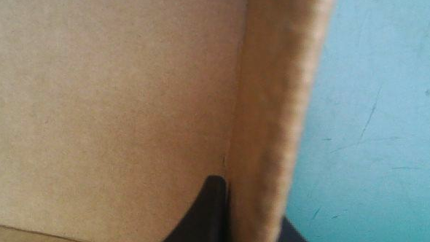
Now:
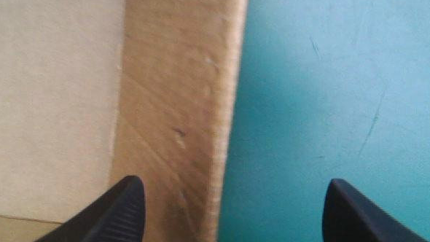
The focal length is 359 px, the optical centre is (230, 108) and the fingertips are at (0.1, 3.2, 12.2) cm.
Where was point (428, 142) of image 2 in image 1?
[416, 130]
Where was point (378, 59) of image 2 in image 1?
[376, 60]
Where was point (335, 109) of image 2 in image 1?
[341, 99]
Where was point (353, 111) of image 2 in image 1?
[356, 101]
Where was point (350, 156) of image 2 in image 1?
[352, 140]
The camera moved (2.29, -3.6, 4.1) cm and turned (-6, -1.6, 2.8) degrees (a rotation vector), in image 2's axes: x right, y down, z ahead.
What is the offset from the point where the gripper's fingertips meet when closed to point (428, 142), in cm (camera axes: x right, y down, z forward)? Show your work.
Same point in image 1: (416, 130)
Lens distortion: small
Without the rotation = (416, 130) rotated by (6, 1.6, -2.8) degrees = (429, 83)
Shift in y = 83 − 142 = -59 px
Pixels from centre = 83 − 108 = -25 px
Depth = (focal length × move down − pixels from centre × move ahead) / shift = (359 × (-3.6) − (-25) × 4.1) / (-59) = (-1292.4 − (-102.5)) / (-59) = -1189.9 / (-59) = 20.2 cm
Right of the camera = (x − centre x) × depth / focal length = (428 − 230) × 20.2 / 359 = 11.1 cm
Down from the camera = (y − centre y) × depth / focal length = (142 − 108) × 20.2 / 359 = 1.9 cm
Offset = (right, down, depth) − fingertips = (11.1, 1.9, 20.2) − (0.1, 3.2, 12.2) = (11.0, -1.3, 8.0) cm
Between the fingers? no
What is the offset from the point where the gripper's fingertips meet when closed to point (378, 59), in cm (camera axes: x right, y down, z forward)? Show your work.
Same point in image 1: (376, 60)
Lens distortion: small
Without the rotation = (376, 60) rotated by (6, 1.6, -2.8) degrees = (388, 13)
Shift in y = 13 − 59 = -46 px
Pixels from centre = 13 − 108 = -95 px
Depth = (focal length × move down − pixels from centre × move ahead) / shift = (359 × (-3.6) − (-95) × 4.1) / (-46) = (-1292.4 − (-389.5)) / (-46) = -902.9 / (-46) = 19.6 cm
Right of the camera = (x − centre x) × depth / focal length = (378 − 230) × 19.6 / 359 = 8.1 cm
Down from the camera = (y − centre y) × depth / focal length = (59 − 108) × 19.6 / 359 = -2.7 cm
Offset = (right, down, depth) − fingertips = (8.1, -2.7, 19.6) − (0.1, 3.2, 12.2) = (8.0, -5.9, 7.4) cm
Between the fingers? no
